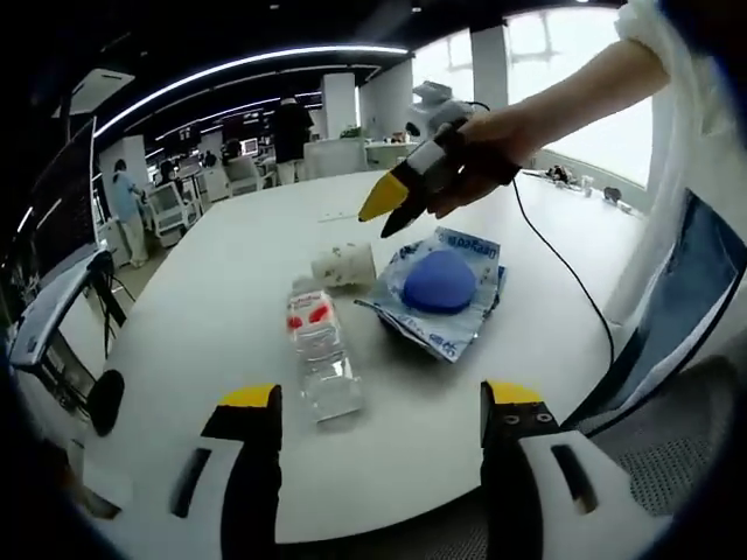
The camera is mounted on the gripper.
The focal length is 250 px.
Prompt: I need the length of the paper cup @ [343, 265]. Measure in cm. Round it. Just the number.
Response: 8

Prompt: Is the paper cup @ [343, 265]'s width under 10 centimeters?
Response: yes

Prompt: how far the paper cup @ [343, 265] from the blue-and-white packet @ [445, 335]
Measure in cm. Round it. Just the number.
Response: 15

